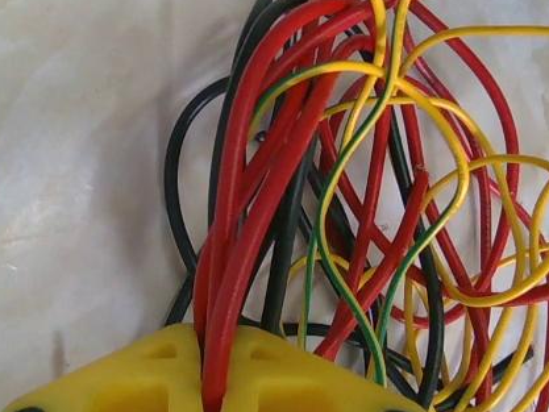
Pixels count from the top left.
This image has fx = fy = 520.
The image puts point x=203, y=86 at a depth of 13 cm.
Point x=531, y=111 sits 21 cm from the camera.
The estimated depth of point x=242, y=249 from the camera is 7 cm.
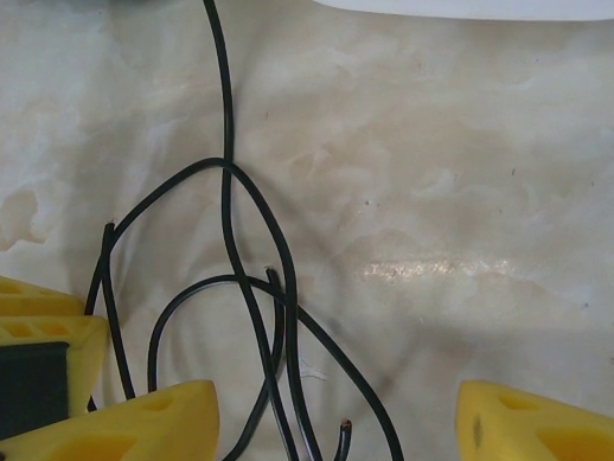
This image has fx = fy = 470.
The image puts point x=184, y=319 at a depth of 18 cm.
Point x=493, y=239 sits 13 cm from the camera.
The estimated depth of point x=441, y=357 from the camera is 13 cm.
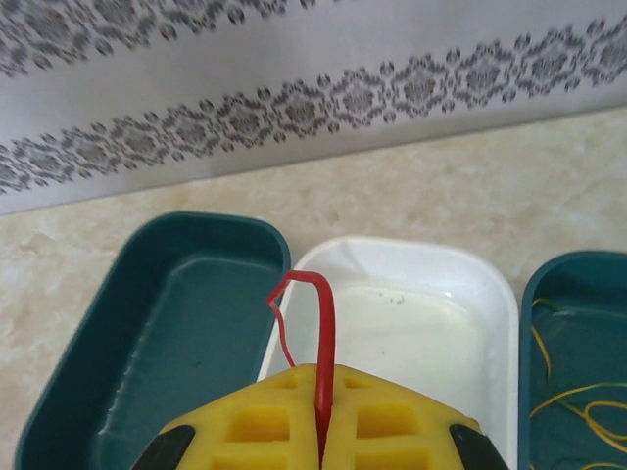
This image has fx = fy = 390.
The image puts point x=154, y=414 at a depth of 33 cm.
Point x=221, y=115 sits 39 cm from the camera.
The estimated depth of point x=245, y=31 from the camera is 32 cm.
